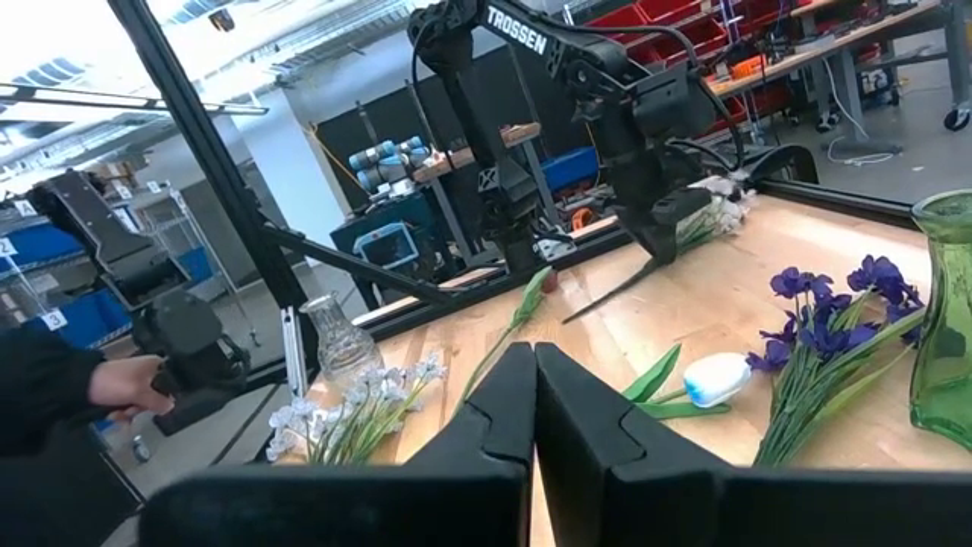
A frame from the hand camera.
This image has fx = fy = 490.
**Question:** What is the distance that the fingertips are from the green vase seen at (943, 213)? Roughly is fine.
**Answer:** ~0.24 metres

